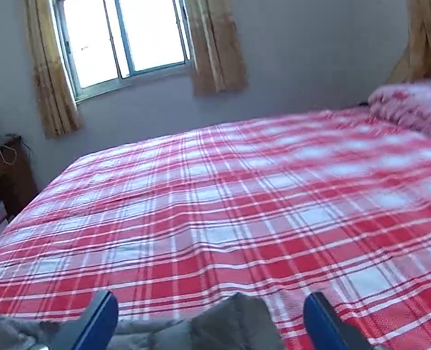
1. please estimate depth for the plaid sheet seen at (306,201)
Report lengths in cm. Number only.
55
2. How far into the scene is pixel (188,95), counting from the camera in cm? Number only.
226
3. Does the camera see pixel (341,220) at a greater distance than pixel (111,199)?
No.
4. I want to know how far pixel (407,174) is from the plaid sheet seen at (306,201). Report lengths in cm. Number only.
31
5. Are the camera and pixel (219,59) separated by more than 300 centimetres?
No.
